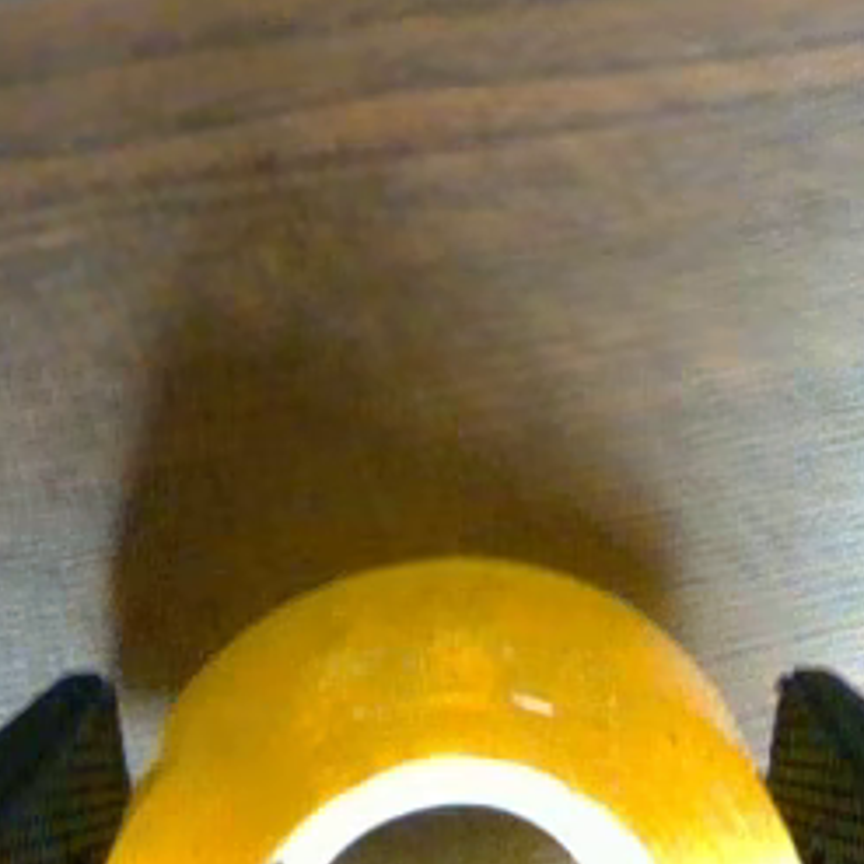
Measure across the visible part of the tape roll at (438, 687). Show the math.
Physical size: about 4.1 cm
Opposite edges: (162, 757), (746, 757)
Size in pixels = 746 - 162 = 584 px
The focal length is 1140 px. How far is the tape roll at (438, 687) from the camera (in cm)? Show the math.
Distance = focal length * physical size / size in pixels = 1140 * 4.1 / 584 = 8.0 cm
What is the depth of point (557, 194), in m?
0.09
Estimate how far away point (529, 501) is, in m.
0.10
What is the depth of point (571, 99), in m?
0.09
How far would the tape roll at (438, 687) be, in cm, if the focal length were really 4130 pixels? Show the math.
Distance = focal length * physical size / size in pixels = 4130 * 4.1 / 584 = 29.0 cm
